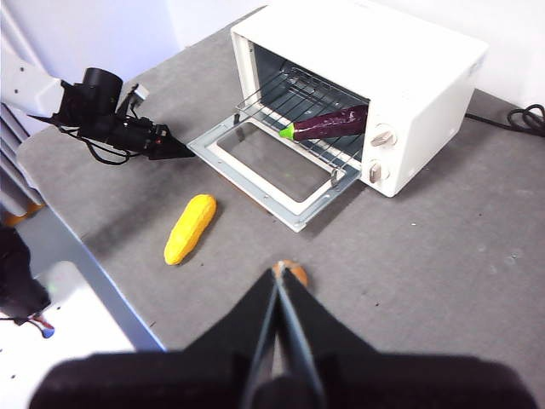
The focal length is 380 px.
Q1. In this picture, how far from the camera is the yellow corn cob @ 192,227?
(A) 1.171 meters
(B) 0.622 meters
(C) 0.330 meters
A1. (B) 0.622 meters

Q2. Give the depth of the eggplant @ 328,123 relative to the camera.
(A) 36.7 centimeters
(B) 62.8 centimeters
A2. (B) 62.8 centimeters

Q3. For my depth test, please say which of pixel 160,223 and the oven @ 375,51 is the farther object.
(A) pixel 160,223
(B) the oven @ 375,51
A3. (A) pixel 160,223

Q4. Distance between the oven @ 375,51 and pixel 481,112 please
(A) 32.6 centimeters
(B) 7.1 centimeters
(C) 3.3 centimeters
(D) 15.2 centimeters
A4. (A) 32.6 centimeters

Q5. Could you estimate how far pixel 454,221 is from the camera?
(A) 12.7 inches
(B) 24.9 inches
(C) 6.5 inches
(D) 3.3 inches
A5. (B) 24.9 inches

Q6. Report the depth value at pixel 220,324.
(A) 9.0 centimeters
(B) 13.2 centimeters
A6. (A) 9.0 centimeters

